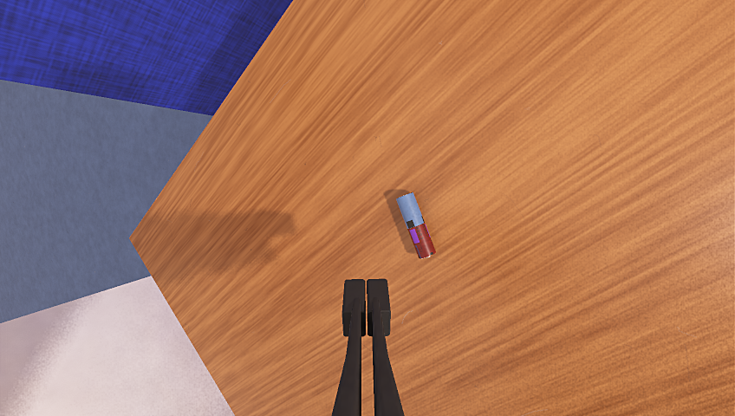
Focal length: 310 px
10 cm: is the battery at 416,225 farther than that from the camera? yes
what depth is pixel 632,346 at
In cm, please. Just the number. 20
dist pixel 250,175 to the battery at 416,225? In cm, please. Just the number. 18
Check: pixel 165,8 nearer than 90 cm to camera? yes
What's the depth to pixel 659,265? In cm, please. Just the number. 19
What is the distance between the camera and pixel 250,175? In cm, please. Just the number. 31
